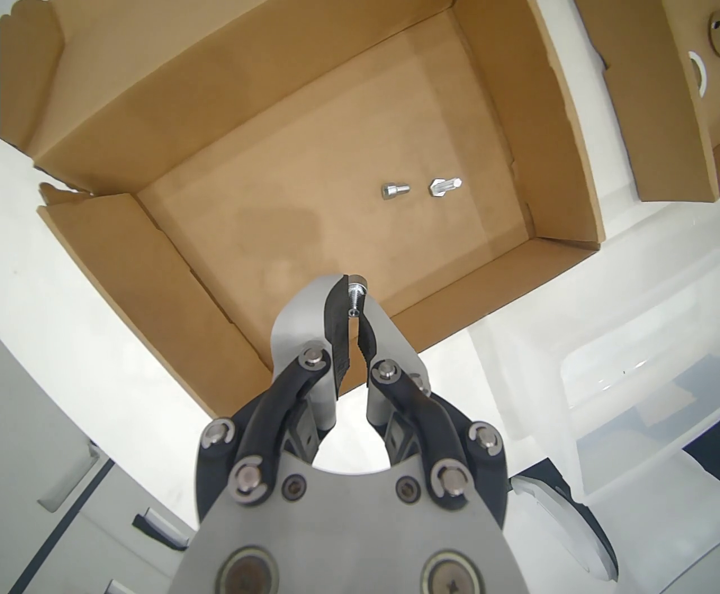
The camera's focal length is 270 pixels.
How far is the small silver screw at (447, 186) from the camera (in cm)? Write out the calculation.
Physical span ≈ 2.6 cm
Endpoints: (428, 188), (460, 186)
Apparent span = √((460 − 428)² + (188 − 186)²) = 32 px
Depth = focal length × physical span ÷ apparent span = 270 × 2.6 ÷ 32 = 21.9 cm
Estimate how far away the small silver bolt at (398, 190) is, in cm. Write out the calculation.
Physical span ≈ 2.4 cm
Endpoints: (381, 192), (409, 189)
Apparent span = √((409 − 381)² + (192 − 189)²) = 28 px
Depth = focal length × physical span ÷ apparent span = 270 × 2.4 ÷ 28 = 23.1 cm
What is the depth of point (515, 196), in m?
0.237
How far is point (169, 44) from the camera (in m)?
0.141
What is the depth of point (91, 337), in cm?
24.4
